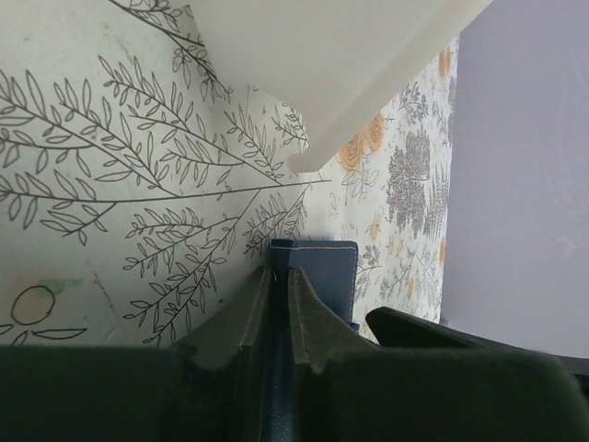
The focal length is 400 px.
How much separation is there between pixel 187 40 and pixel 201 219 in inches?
2.01

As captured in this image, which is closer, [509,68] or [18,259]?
[18,259]

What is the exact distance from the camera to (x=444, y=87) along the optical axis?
0.45 meters

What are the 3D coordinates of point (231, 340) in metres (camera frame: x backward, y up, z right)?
(-0.080, -0.024, -0.013)

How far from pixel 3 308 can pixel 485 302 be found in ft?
2.08

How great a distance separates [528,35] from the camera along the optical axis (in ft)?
1.75

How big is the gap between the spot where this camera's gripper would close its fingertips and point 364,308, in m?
0.14

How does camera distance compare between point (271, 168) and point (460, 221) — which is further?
point (460, 221)

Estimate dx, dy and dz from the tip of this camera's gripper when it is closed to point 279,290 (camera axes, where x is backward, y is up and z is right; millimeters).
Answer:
(4, -5, 1)

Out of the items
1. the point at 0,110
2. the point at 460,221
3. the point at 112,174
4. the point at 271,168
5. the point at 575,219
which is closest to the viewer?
the point at 0,110

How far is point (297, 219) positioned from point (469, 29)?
1.760 feet

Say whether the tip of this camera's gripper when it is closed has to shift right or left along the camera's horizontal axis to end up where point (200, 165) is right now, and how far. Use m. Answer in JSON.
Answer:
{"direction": "left", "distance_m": 0.022}

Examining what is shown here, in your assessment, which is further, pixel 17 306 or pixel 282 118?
pixel 282 118

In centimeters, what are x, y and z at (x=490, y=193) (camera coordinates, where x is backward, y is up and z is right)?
(-57.6, 3.9, 28.1)

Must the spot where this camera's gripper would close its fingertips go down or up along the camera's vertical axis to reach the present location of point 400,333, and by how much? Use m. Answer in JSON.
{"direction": "down", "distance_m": 0.033}

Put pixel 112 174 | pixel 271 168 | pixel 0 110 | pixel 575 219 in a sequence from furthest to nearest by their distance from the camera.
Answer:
pixel 575 219, pixel 271 168, pixel 112 174, pixel 0 110

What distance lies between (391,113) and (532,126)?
36.5 cm

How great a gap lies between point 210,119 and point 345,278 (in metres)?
0.10

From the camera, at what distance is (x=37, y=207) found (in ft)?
0.26

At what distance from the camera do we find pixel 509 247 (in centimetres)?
57.2

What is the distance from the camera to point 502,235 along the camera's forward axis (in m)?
0.57

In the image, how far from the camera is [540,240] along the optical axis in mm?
552

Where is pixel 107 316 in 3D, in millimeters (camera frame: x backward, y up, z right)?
(-95, -23, -46)

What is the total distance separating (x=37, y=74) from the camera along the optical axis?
76 millimetres

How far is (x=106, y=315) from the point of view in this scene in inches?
3.71

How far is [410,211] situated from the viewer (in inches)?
14.32

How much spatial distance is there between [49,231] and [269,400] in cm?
8.4
